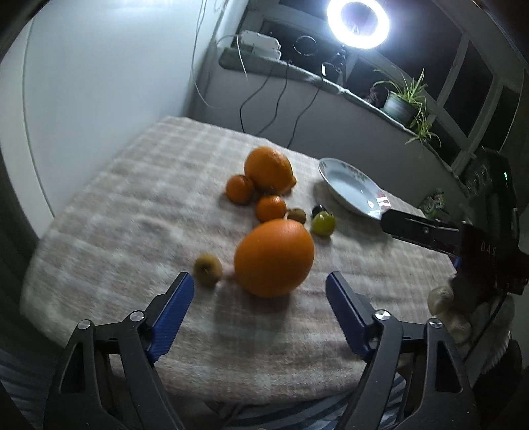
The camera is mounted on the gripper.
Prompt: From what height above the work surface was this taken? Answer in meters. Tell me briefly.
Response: The camera is 0.171 m above the work surface.

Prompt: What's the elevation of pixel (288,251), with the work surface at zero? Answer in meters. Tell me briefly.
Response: Measured up from the work surface, pixel (288,251) is at 0.054 m.

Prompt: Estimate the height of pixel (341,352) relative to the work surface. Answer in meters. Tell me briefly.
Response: Measured up from the work surface, pixel (341,352) is at 0.000 m.

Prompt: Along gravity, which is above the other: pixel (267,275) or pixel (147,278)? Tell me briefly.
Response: Of pixel (267,275) and pixel (147,278), pixel (267,275) is higher.

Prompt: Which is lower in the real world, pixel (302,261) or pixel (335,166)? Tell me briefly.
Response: Of pixel (302,261) and pixel (335,166), pixel (335,166) is lower.

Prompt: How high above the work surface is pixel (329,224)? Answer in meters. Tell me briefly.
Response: Relative to the work surface, the height of pixel (329,224) is 0.022 m.

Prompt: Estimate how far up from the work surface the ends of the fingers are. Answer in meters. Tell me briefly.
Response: To bring its tips level with the work surface, the hand must descend 0.060 m.

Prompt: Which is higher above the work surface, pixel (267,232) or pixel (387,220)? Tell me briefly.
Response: The one that's higher is pixel (387,220).

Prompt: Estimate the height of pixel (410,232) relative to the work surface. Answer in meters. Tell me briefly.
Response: Relative to the work surface, the height of pixel (410,232) is 0.121 m.

